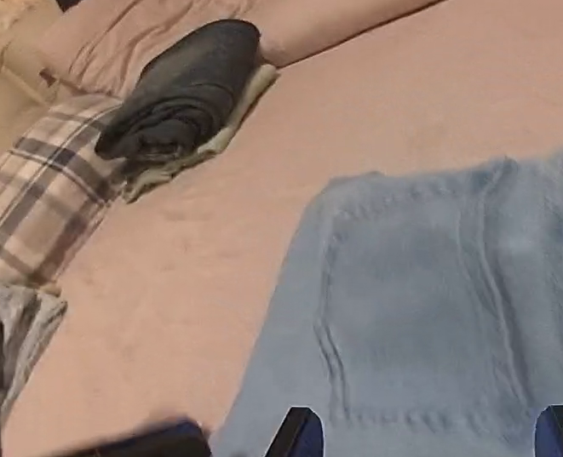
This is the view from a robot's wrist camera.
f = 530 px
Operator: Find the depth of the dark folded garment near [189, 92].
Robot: Around 63.3 cm
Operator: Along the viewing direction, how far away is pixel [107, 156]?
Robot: Around 69.7 cm
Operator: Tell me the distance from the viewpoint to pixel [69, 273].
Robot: Around 73.2 cm
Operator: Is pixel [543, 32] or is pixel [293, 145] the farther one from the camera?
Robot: Pixel [293, 145]
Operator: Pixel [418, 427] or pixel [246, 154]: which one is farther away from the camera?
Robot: Pixel [246, 154]
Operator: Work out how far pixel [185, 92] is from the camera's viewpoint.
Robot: Around 63.3 cm
